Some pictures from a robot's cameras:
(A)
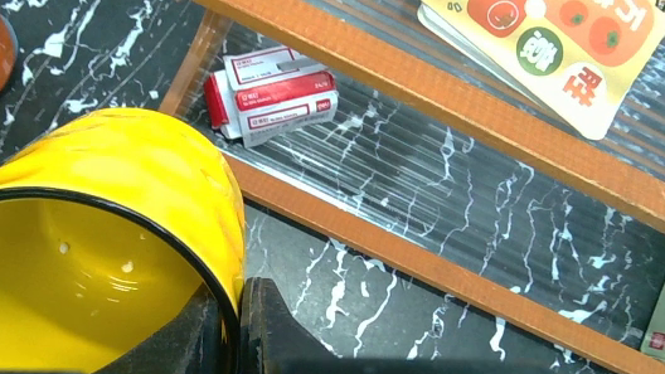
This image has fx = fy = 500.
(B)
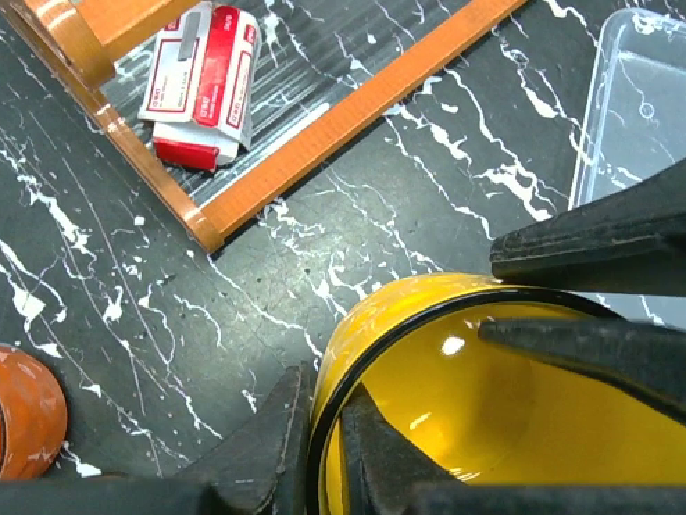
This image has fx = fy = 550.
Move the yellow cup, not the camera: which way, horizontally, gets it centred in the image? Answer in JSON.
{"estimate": "left"}
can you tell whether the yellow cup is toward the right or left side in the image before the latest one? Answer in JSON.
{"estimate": "left"}
